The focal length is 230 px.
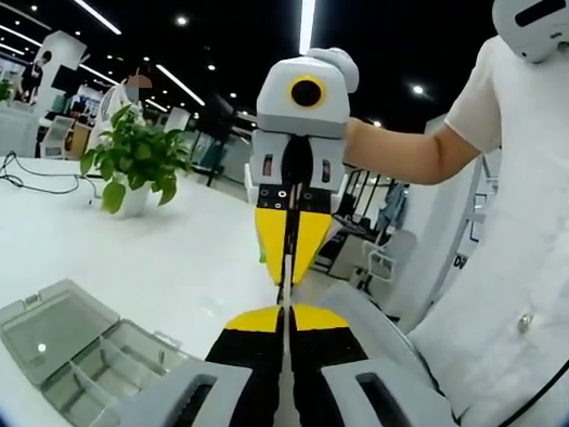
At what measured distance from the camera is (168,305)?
329 millimetres

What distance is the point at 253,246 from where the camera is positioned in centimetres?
82.2

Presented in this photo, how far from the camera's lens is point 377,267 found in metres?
2.46

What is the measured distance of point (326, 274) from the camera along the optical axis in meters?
3.05

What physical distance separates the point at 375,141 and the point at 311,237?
220 millimetres

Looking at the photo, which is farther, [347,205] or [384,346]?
[347,205]

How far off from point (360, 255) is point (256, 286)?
248.4 centimetres

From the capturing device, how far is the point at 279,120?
0.18 metres

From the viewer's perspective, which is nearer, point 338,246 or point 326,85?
point 326,85

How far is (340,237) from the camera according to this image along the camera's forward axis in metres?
2.98

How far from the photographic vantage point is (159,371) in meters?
0.19

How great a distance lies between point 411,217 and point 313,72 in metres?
2.77

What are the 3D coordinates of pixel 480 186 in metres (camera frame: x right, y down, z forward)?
(1.608, -0.197, 1.348)

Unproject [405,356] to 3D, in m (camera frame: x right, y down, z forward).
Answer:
(0.126, 0.150, 0.179)

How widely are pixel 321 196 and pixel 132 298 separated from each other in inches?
13.46

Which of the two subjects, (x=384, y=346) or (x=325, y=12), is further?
(x=325, y=12)

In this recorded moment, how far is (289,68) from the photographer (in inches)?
5.69
